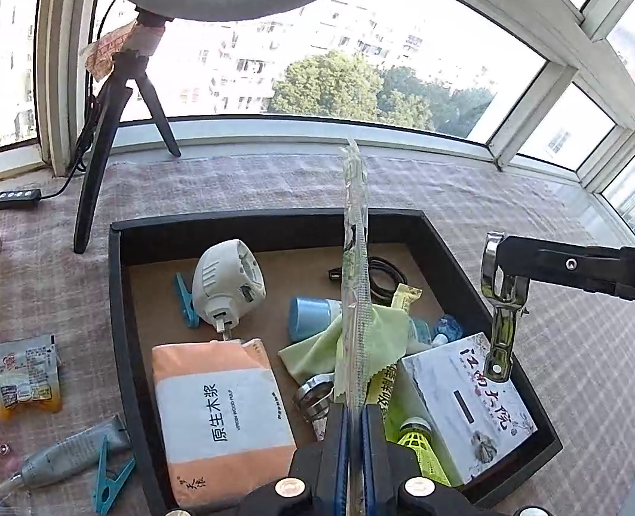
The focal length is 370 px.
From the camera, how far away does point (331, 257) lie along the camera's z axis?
0.401 meters

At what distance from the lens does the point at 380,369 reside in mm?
264

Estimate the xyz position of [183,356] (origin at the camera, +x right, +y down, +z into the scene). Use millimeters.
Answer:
(-90, 62, 226)

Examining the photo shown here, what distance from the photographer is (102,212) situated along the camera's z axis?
345 mm

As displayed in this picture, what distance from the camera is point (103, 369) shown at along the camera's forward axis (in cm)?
24.5

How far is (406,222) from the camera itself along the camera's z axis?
434 millimetres

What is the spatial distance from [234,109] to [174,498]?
0.491 meters

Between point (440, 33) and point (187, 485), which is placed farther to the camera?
point (440, 33)

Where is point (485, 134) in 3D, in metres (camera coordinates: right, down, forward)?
(0.396, -0.314, 0.794)

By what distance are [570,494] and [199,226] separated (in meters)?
0.492

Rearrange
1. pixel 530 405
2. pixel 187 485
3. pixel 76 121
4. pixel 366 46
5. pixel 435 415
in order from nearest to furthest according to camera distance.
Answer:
pixel 187 485, pixel 435 415, pixel 530 405, pixel 76 121, pixel 366 46

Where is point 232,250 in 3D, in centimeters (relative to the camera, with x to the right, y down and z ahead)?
(-6.7, -0.7, 28.6)

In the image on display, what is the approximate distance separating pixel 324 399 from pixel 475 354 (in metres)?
0.161

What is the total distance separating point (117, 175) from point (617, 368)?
32.27 inches

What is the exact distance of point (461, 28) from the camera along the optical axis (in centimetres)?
52.4

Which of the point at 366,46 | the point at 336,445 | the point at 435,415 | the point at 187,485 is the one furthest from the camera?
the point at 366,46

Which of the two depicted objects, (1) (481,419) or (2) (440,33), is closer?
(1) (481,419)

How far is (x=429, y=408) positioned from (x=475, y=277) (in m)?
0.260

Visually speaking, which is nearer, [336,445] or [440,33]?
[336,445]

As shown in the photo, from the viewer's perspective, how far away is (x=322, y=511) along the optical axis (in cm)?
6.6

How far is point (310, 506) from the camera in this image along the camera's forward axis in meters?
0.068

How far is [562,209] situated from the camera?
846 mm

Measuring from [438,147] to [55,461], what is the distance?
773 millimetres
